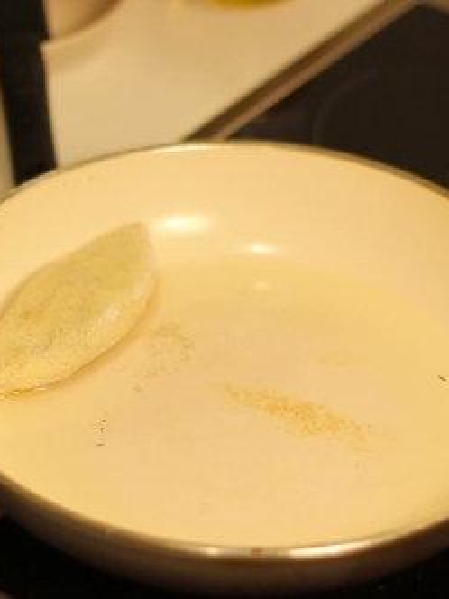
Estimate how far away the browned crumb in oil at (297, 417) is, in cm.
52.1
